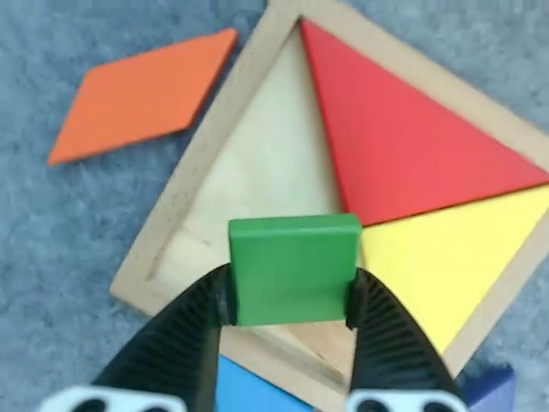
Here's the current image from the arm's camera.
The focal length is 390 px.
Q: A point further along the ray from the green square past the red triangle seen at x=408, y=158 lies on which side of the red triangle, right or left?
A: right
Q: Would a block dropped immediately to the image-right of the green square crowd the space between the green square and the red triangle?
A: yes
